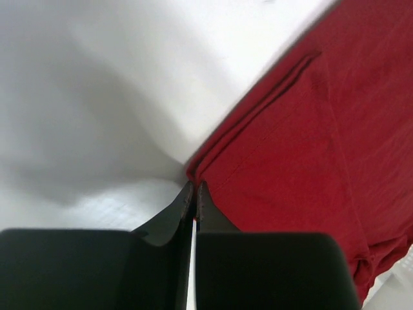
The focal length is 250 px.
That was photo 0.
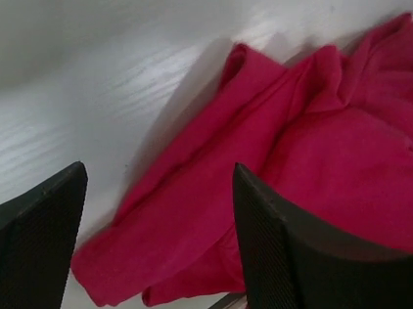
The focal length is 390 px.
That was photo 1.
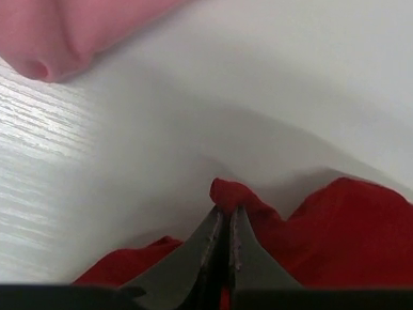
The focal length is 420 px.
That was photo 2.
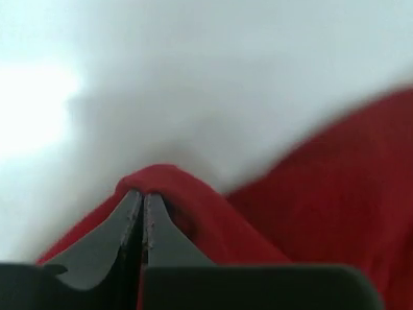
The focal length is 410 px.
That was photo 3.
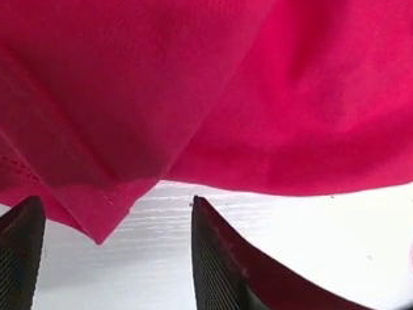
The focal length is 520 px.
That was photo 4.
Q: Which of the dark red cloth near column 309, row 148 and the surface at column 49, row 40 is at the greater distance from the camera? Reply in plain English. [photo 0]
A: Farther: the dark red cloth near column 309, row 148
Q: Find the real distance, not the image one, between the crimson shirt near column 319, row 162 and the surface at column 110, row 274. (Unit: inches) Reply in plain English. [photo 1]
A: 6.0 inches
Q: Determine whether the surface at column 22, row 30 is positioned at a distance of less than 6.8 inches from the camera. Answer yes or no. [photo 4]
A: yes
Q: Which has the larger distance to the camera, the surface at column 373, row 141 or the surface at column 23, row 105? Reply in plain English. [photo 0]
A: The surface at column 373, row 141 is the farther one.
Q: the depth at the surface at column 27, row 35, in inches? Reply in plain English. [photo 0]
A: Estimated at 3.4 inches.
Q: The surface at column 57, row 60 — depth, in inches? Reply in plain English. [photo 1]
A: The surface at column 57, row 60 sits about 6.8 inches away.
